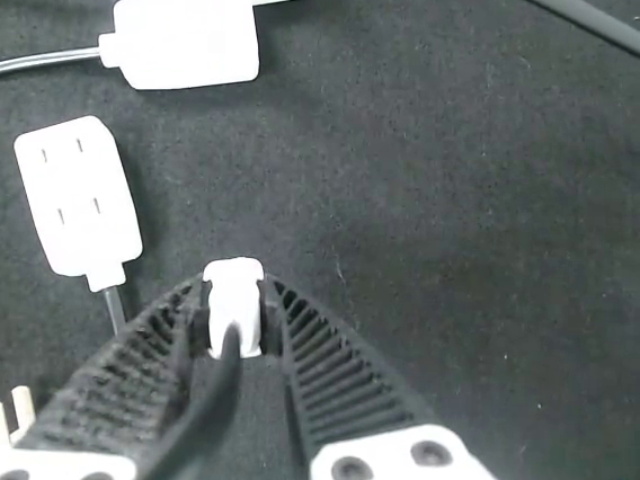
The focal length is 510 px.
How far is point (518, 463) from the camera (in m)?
0.170
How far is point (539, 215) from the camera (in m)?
0.184
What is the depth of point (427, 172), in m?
0.186
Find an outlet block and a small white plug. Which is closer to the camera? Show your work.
Outlet block: pixel (76, 198), depth ≈ 16.5 cm
Small white plug: pixel (232, 317), depth ≈ 12.2 cm
Compare the depths: 12.2 < 16.5
Answer: small white plug
